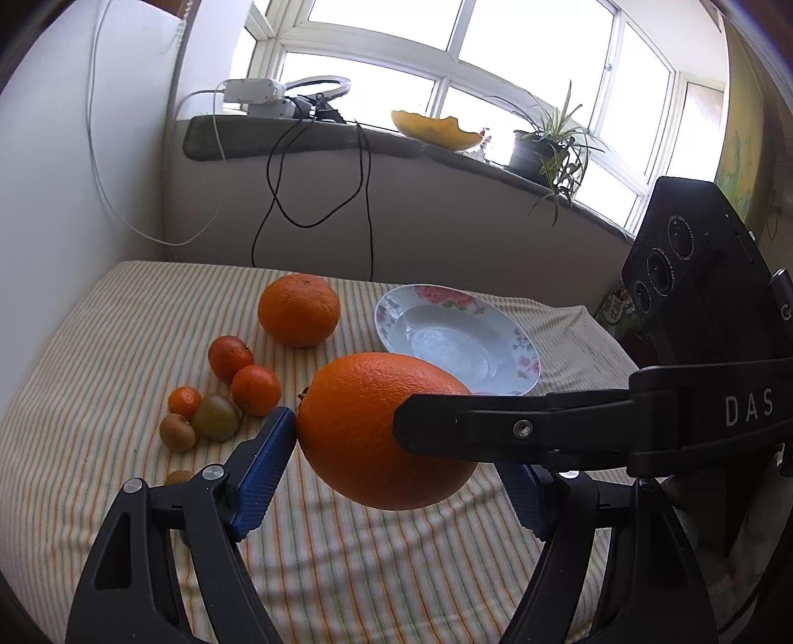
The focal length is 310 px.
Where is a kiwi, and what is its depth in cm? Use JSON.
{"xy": [216, 419], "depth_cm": 16.6}
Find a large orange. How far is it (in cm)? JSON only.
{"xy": [345, 416], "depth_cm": 9.0}
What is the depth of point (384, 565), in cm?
13.4
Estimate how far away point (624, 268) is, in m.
0.10
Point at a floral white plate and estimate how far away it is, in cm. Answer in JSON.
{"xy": [447, 327], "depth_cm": 33.4}
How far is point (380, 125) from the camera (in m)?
1.05
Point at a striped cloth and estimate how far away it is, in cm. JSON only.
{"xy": [337, 568], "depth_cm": 12.6}
